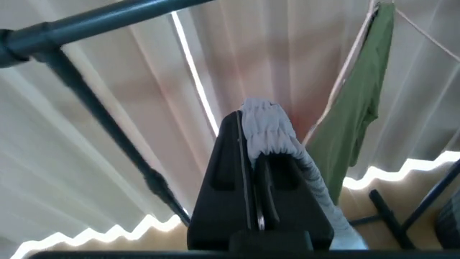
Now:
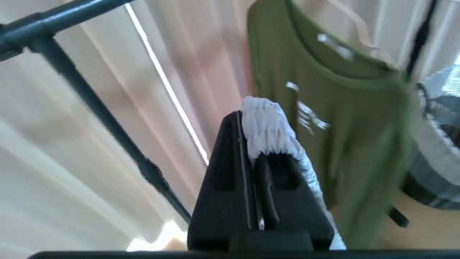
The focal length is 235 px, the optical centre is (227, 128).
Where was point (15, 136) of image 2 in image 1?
[53, 108]
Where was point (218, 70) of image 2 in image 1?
[257, 78]
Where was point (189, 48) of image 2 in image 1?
[228, 51]
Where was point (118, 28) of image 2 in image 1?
[156, 22]
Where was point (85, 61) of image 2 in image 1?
[121, 50]
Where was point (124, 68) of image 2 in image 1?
[158, 62]
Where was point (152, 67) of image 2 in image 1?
[186, 66]
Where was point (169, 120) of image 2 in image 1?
[197, 118]
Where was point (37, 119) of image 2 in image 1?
[72, 97]
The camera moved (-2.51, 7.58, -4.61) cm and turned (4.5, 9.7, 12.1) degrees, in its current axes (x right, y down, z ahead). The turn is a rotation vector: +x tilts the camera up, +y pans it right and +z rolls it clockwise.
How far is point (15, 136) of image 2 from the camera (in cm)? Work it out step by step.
In image 1: (53, 108)
Lens distortion: small
Without the rotation = (53, 108) rotated by (-4.5, -9.7, -12.1) degrees = (-17, 172)
Disparity in y = 172 - 136 = 36 px
Pixels from centre = 172 - 128 = 44 px
Depth = (focal length * move down - pixels from centre * move ahead) / disparity = (235 * 7.58 - 44 * (-4.61)) / 36 = (1781.3 - (-202.84)) / 36 = 1984.14 / 36 = 55.1 cm
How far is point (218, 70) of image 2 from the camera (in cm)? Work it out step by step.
In image 1: (257, 78)
Lens distortion: small
Without the rotation = (257, 78) rotated by (-4.5, -9.7, -12.1) degrees = (208, 96)
Disparity in y = 96 - 70 = 26 px
Pixels from centre = 96 - 128 = -32 px
Depth = (focal length * move down - pixels from centre * move ahead) / disparity = (235 * 7.58 - (-32) * (-4.61)) / 26 = (1781.3 - 147.52) / 26 = 1633.78 / 26 = 62.8 cm
